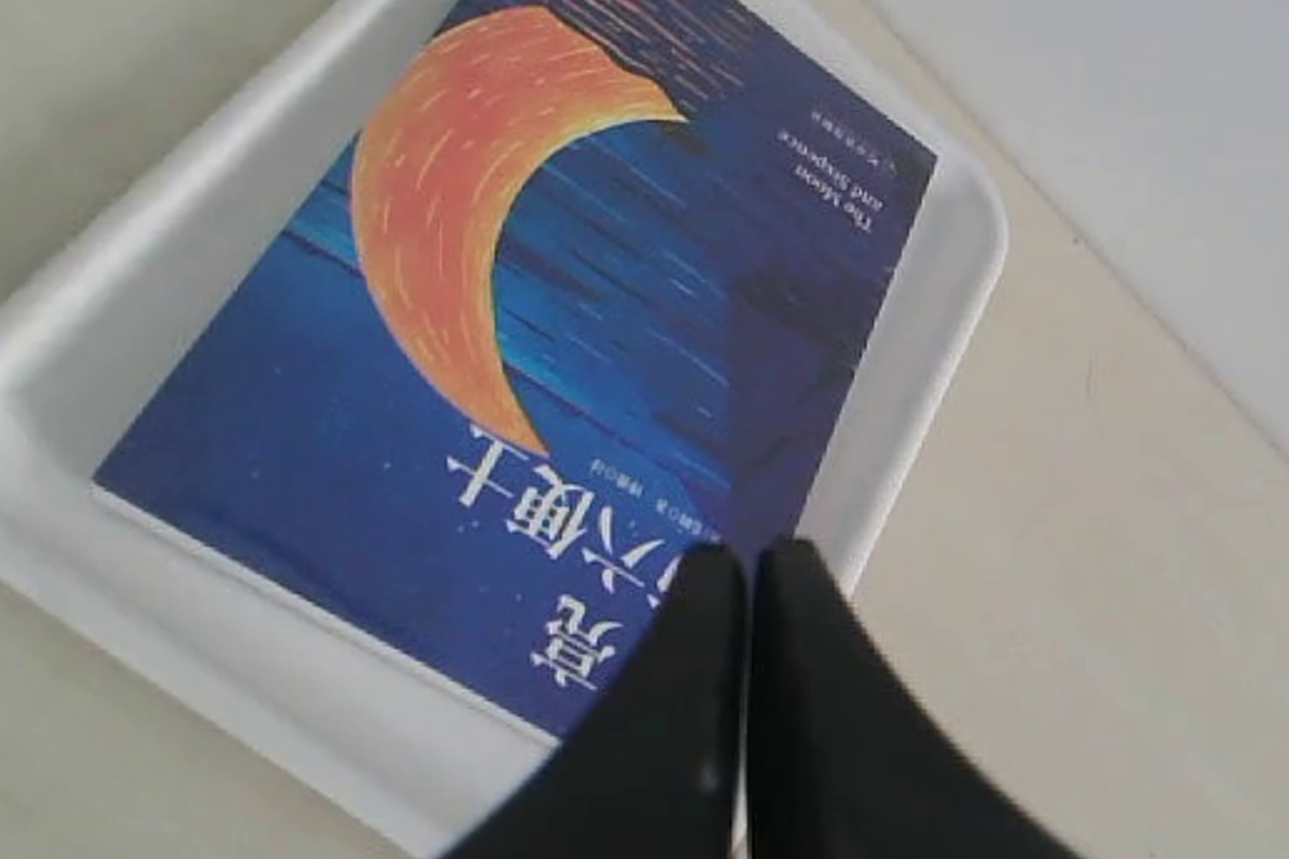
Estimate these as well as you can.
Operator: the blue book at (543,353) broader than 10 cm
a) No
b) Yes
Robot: b
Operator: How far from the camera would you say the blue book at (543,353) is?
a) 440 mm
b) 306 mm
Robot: b
